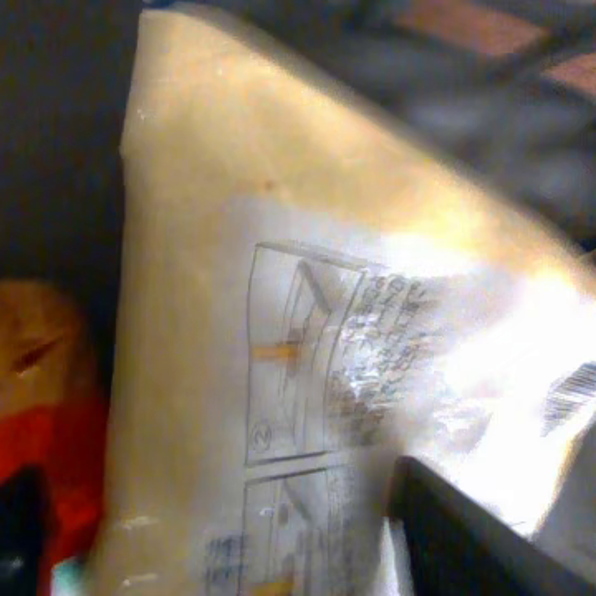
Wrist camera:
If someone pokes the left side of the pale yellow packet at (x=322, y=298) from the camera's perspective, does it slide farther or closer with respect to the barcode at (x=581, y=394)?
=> closer
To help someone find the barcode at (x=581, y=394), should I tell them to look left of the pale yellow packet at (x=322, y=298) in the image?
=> no
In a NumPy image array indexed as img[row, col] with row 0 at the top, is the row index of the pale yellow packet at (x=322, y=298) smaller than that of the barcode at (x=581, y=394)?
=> yes
